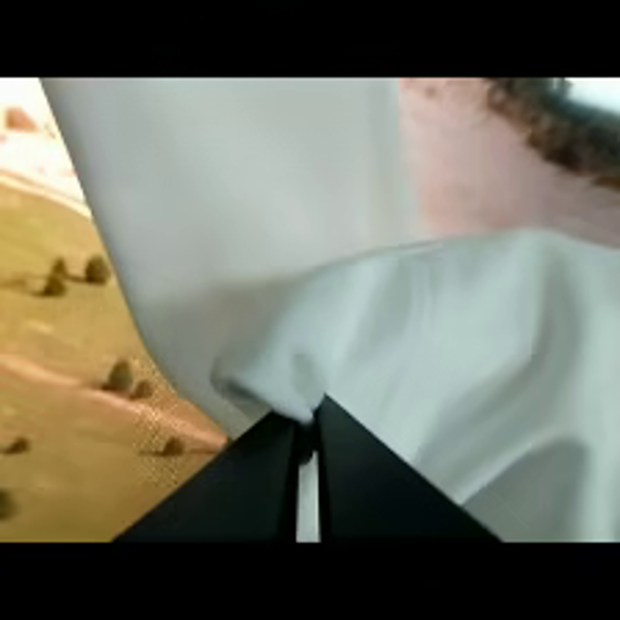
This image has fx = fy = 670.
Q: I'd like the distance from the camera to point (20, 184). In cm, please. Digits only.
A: 22.1
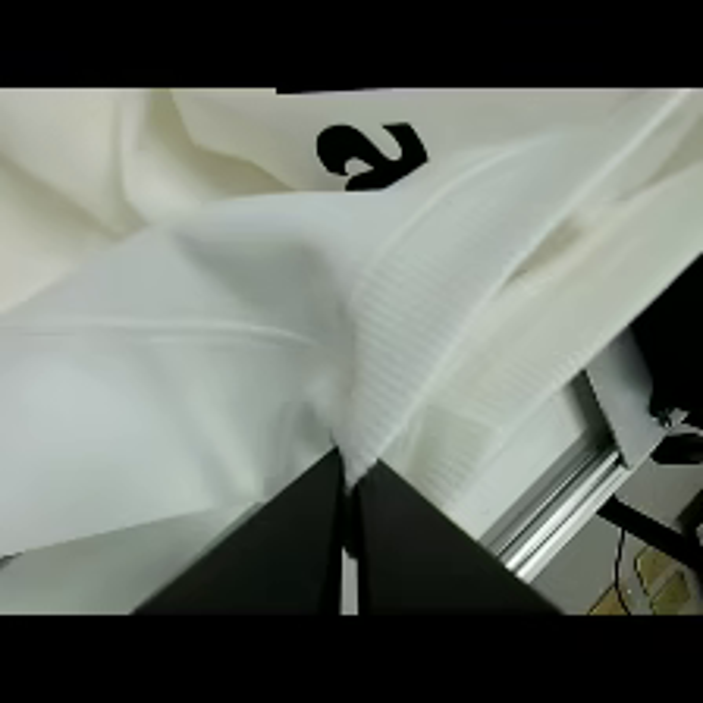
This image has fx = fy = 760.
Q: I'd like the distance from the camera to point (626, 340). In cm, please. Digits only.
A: 44.9
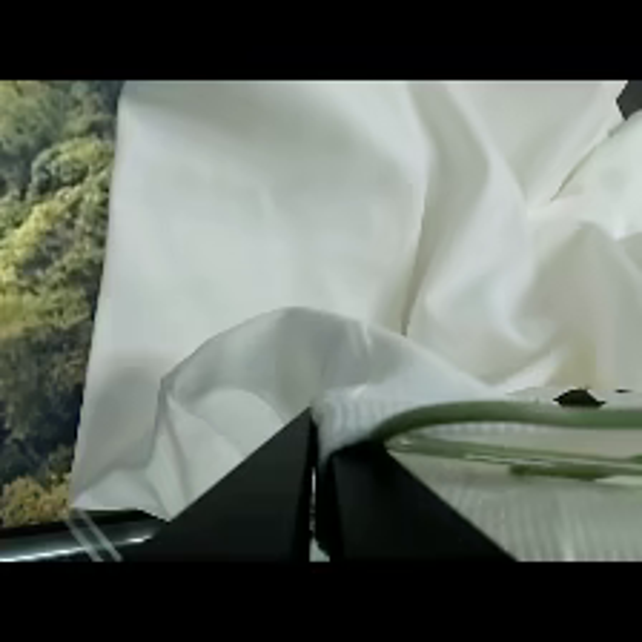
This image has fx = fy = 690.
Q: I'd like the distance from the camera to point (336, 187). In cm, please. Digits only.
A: 35.3
